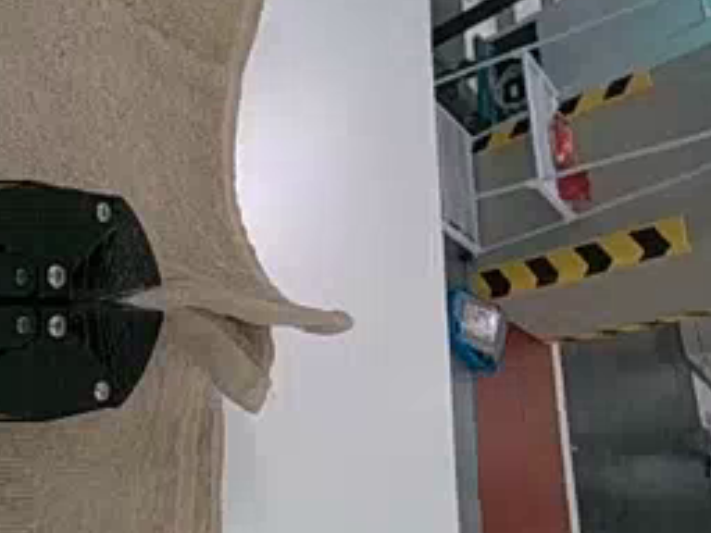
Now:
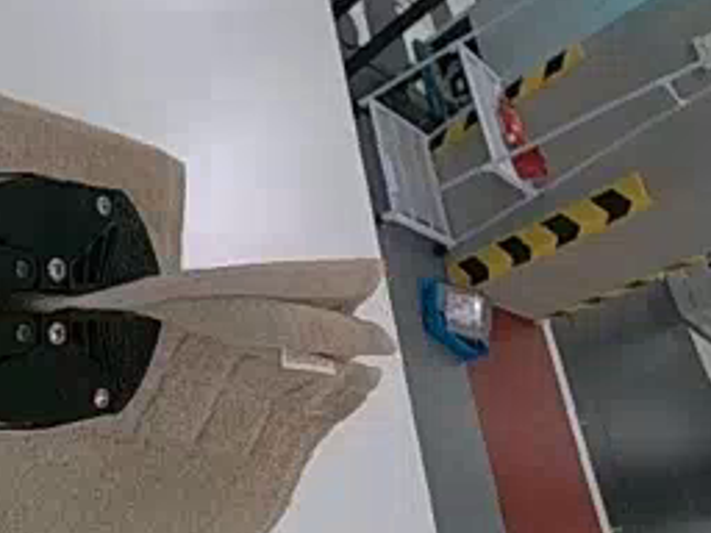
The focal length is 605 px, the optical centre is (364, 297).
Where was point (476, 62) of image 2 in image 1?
[537, 72]
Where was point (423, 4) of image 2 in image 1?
[492, 4]
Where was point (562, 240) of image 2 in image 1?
[592, 269]
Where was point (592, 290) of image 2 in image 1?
[610, 322]
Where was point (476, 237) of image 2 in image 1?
[503, 249]
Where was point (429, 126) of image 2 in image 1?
[474, 126]
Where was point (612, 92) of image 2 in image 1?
[672, 128]
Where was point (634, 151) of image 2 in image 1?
[684, 193]
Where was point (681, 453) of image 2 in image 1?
[662, 494]
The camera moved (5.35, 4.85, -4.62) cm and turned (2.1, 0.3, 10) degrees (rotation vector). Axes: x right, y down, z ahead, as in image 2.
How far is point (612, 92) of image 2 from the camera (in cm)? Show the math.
Match in image 1: (672, 128)
Lens distortion: small
Corrected for the turn = (672, 128) rotated by (-2.1, -0.3, -10) degrees = (633, 102)
Parallax in x = 633 − 612 = 21 px
Pixels from centre = 633 − 364 = 269 px
Depth = (focal length × move right − pixels from centre × move ahead) ÷ parallax = (605 × 5.35 − 269 × (-4.62)) ÷ 21 = (3236.75 − (-1242.78)) ÷ 21 = 4479.53 ÷ 21 = 213.3 cm
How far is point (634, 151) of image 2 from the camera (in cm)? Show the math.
Match in image 1: (684, 193)
Lens distortion: small
Corrected for the turn = (684, 193) rotated by (-2.1, -0.3, -10) degrees = (657, 163)
Parallax in x = 657 − 634 = 23 px
Pixels from centre = 657 − 364 = 293 px
Depth = (focal length × move right − pixels from centre × move ahead) ÷ parallax = (605 × 5.35 − 293 × (-4.62)) ÷ 23 = (3236.75 − (-1353.66)) ÷ 23 = 4590.41 ÷ 23 = 199.6 cm
